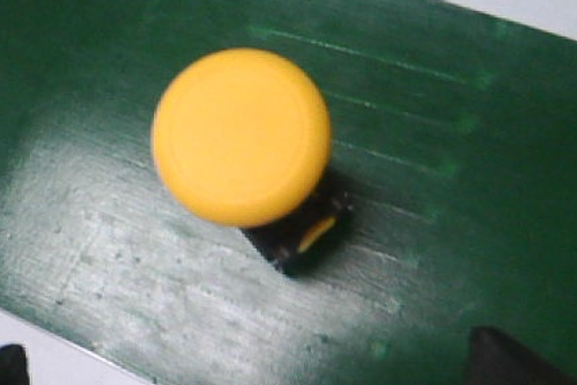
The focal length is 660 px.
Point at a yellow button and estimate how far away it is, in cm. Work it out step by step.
Position in the image: (241, 126)
Endpoints: (153, 137), (330, 137)
Size in pixels = 330 - 153 = 177 px
Actual size ~ 3.8 cm
Depth = focal length * actual size / size in pixels = 660 * 3.8 / 177 = 14.2 cm
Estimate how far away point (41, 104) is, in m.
0.23
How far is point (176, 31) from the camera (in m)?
0.23
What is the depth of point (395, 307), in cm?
19.6
